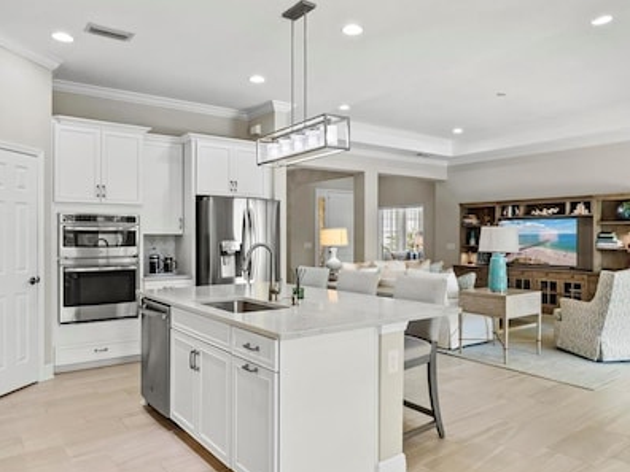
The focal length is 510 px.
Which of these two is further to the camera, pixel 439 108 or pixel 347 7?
pixel 439 108

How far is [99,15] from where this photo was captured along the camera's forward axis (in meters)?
3.61

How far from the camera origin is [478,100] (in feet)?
20.7

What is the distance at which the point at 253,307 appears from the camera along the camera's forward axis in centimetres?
330

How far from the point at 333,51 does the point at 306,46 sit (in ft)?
0.84

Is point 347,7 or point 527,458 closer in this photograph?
point 527,458

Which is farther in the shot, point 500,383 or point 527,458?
point 500,383

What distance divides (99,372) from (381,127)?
17.5 feet

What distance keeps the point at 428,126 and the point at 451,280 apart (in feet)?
11.0

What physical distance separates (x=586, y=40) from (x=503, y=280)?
8.01 feet

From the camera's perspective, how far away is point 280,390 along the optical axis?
2.22 meters

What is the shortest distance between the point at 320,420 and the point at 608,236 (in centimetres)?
658

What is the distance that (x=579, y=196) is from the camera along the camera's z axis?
7.66m

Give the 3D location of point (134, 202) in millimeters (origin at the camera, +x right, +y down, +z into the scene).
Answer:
(-1810, -337, 5142)

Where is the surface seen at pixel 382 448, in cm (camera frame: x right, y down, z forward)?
(35, 109, 259)

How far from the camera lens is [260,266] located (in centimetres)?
551

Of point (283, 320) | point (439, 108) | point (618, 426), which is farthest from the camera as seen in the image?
point (439, 108)

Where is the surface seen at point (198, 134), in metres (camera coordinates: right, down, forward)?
(-1.27, -1.11, 5.54)

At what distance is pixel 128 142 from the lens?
16.8 ft

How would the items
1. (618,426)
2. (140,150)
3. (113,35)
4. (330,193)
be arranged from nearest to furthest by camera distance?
(618,426), (113,35), (140,150), (330,193)

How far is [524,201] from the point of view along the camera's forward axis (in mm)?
8410

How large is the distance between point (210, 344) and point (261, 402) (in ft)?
1.92

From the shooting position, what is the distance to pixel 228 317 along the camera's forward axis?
2.56m
